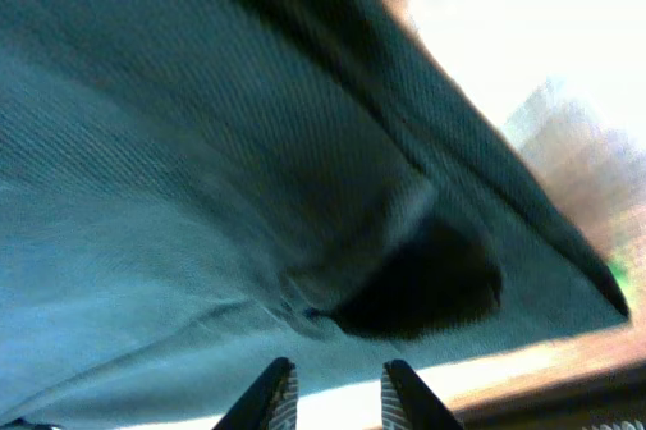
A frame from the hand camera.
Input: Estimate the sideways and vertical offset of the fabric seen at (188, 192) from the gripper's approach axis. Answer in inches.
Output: 1.4 in to the left, 1.5 in up
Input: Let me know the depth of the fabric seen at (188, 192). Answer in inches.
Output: 3.8 in
